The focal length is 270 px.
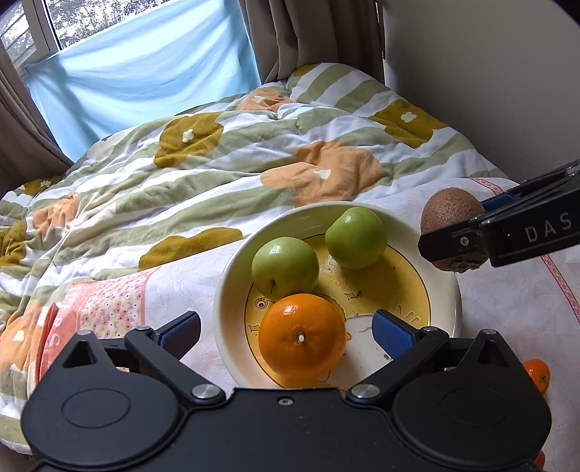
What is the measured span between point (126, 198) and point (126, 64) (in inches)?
33.96

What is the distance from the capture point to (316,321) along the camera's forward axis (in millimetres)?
170

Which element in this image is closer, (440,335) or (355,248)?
(440,335)

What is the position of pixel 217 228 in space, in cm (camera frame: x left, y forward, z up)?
(14.5, 56.1, 5.0)

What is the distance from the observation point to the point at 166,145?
78.7 centimetres

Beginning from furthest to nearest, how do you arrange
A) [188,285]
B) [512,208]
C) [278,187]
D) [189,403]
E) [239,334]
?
[278,187] → [188,285] → [239,334] → [512,208] → [189,403]

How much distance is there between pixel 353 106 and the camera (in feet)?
2.687

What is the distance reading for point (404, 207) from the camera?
11.34 inches

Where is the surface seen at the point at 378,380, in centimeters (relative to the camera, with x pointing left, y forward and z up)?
(-2.6, 6.6, -3.5)

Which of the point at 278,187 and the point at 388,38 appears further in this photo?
the point at 388,38

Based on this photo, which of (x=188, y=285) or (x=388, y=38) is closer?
(x=188, y=285)

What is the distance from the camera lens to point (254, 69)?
1.132m

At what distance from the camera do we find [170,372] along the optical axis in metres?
0.068

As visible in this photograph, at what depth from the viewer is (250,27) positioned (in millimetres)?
823

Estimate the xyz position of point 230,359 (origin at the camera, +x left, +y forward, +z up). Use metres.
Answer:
(0.040, 0.182, -0.078)

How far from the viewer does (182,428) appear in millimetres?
47

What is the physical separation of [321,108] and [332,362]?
2.448 ft

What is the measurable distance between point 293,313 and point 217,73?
1.358 m

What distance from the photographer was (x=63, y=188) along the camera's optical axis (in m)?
0.832

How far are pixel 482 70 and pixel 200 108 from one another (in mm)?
1112

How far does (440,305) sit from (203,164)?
2.269ft

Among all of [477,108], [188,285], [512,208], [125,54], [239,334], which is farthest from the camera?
[125,54]

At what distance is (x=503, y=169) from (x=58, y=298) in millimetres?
1436
